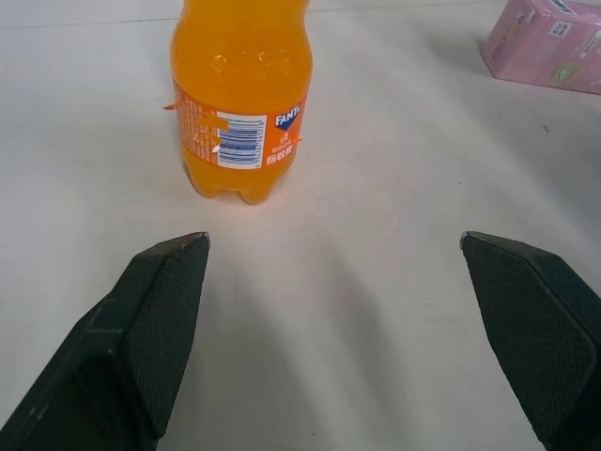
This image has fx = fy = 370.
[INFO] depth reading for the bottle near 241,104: 129 millimetres
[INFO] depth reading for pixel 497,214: 211 millimetres
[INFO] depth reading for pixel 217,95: 125 millimetres
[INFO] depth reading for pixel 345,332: 154 millimetres
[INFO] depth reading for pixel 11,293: 141 millimetres
